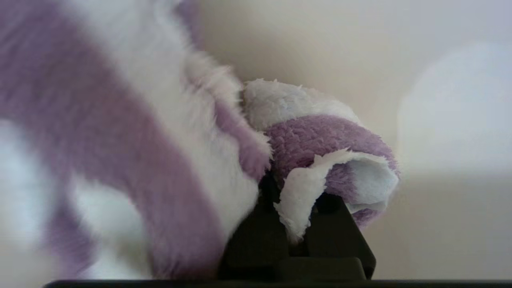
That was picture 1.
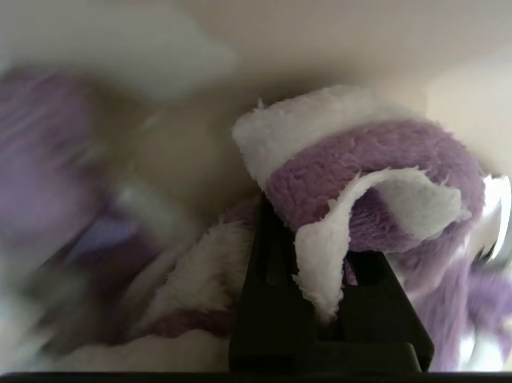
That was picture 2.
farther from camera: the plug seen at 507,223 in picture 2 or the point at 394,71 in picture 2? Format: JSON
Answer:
{"value": "plug seen at 507,223 in picture 2"}
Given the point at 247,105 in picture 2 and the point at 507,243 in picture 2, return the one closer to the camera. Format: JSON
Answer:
{"value": "point at 247,105 in picture 2"}
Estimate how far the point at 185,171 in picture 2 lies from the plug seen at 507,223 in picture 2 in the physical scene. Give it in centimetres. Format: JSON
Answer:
{"value_cm": 16.3}
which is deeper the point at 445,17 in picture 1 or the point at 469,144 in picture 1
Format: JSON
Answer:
{"value": "point at 469,144 in picture 1"}
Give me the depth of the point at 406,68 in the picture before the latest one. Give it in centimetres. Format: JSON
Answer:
{"value_cm": 13.9}
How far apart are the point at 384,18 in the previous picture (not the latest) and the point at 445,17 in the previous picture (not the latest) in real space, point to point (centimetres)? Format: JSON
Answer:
{"value_cm": 3.3}
